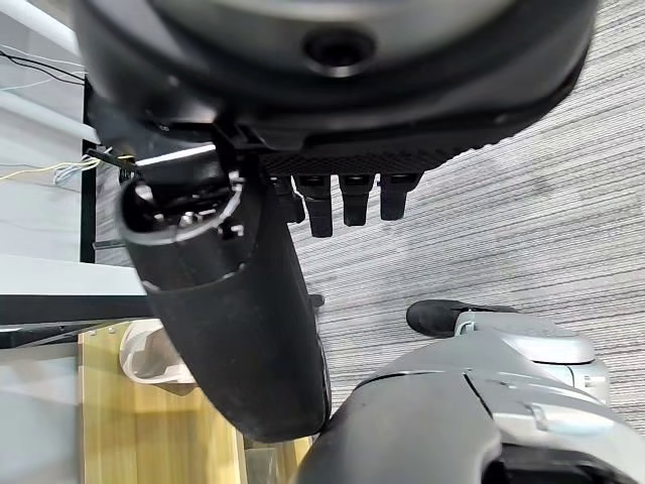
Q: The point at (364,447) closer than 0.16 m to the lens? (yes/no)
A: Yes.
Q: Quick one: depth of the point at (310,158)? [meters] Tell me briefly.
A: Looks like 0.066 m.
Q: farther from camera: the point at (540,448) than the point at (490,246)? (yes/no)
A: No.
